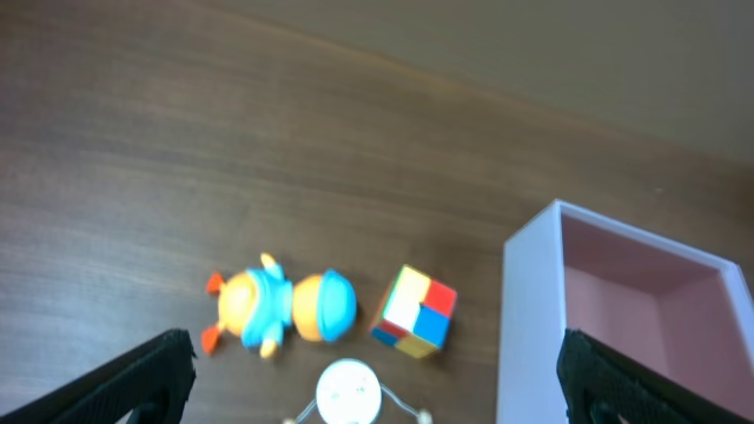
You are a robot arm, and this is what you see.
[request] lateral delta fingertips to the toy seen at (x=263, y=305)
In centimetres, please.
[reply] 8.3 left
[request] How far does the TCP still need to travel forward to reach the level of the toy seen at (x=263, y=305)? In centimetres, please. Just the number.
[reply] 15.0
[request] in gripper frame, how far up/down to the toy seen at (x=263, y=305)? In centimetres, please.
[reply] 11.2 down
